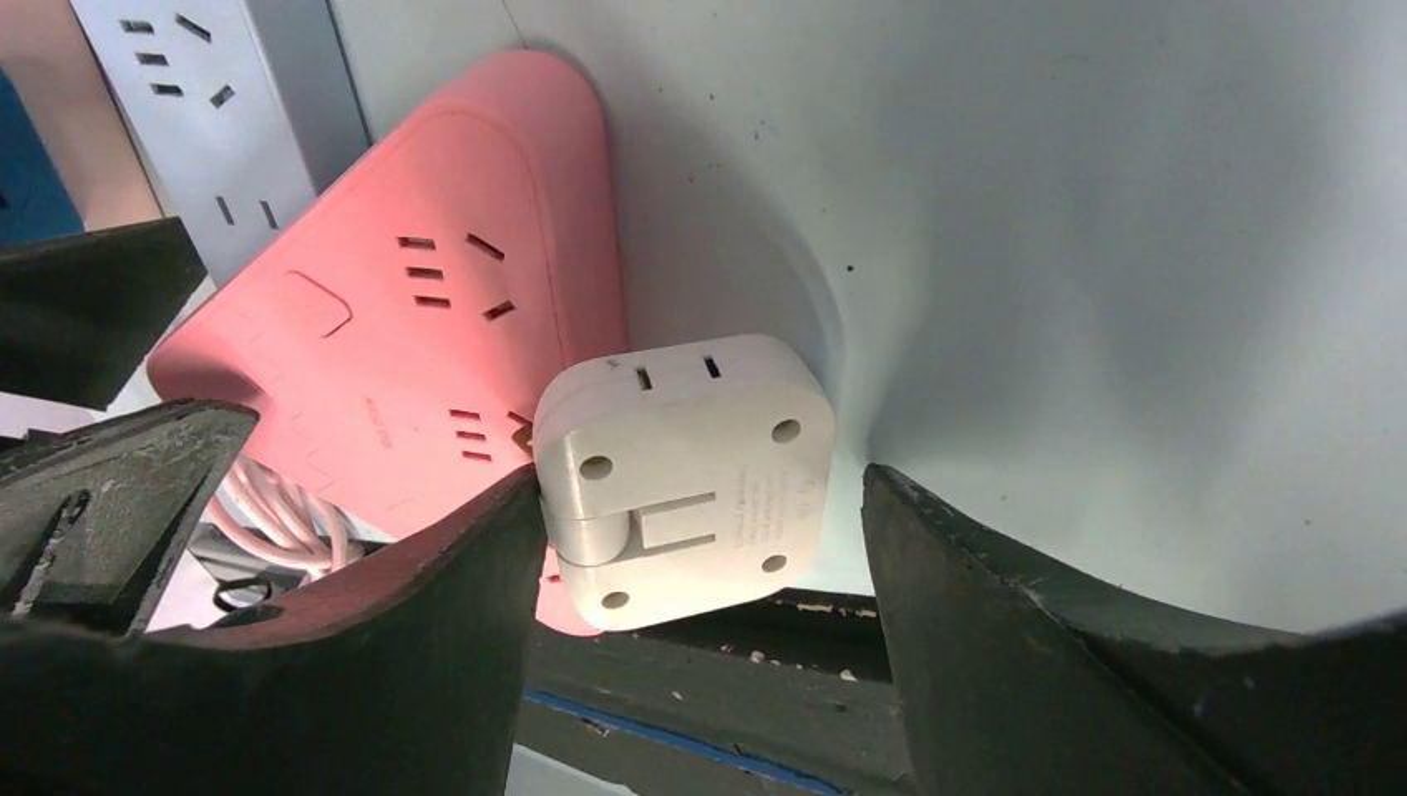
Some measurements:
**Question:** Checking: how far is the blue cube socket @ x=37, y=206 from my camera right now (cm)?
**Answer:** 23.7

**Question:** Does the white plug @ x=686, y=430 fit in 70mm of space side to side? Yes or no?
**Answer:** Yes

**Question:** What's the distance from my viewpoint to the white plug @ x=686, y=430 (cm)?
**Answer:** 12.4

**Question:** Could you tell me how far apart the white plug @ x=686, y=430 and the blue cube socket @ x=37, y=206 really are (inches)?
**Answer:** 10.1

